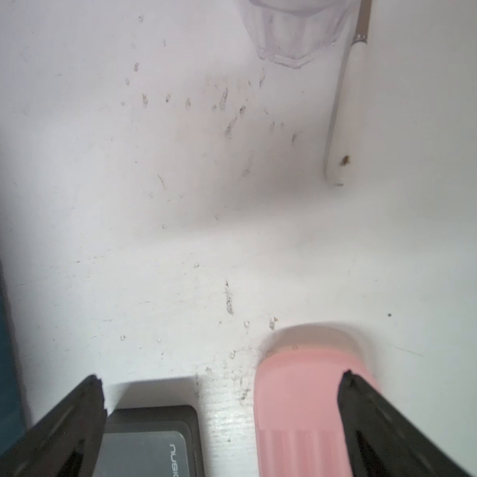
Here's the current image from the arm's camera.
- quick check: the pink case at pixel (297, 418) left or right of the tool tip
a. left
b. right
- b
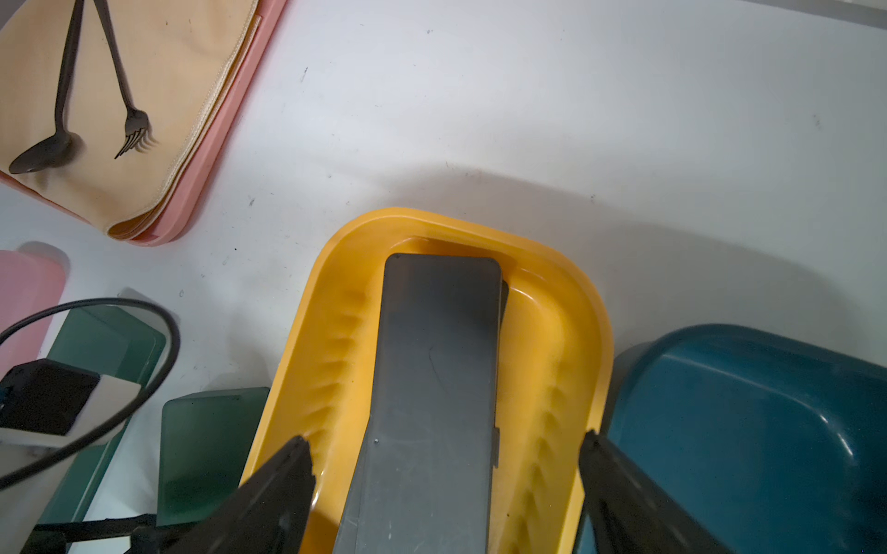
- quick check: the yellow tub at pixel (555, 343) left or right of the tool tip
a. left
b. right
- b
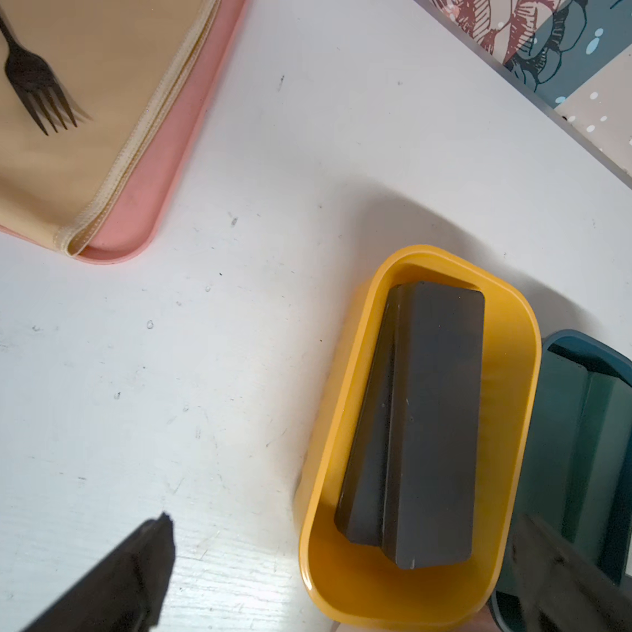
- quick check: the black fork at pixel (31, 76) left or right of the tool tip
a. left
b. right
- a
